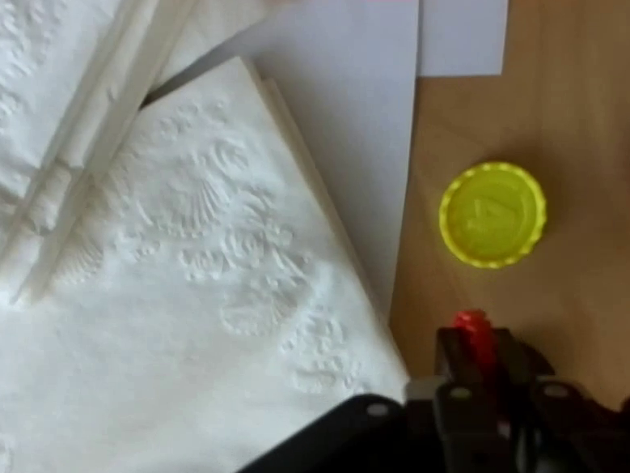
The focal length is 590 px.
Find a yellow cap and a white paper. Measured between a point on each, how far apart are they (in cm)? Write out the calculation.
Yellow cap: at (494, 203), depth ≈ 17.4 cm
White paper: at (462, 53), depth ≈ 16.5 cm
Difference across the image ≈ 4.2 cm
Depth difference = 17.4 - 16.5 = 0.9 cm
Total distance = √(difference across the image² + depth difference²) = √(4.2² + 0.9²) = 4.3 cm
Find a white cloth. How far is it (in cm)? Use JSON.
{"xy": [60, 414], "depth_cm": 17.9}
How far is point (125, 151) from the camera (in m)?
0.159
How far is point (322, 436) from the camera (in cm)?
11.1
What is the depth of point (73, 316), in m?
0.170
